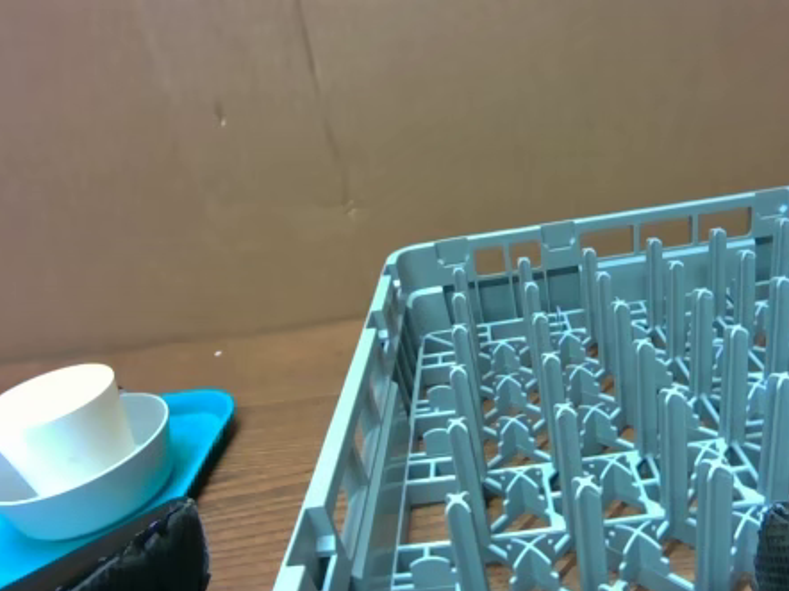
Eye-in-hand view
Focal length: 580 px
> From the camera's view, which way should the gripper move to reach the cup at <52, 422>: right or left?
left
> Should the gripper head right in the camera's view if it wants to get sideways closer to the cup at <52, 422>?
no
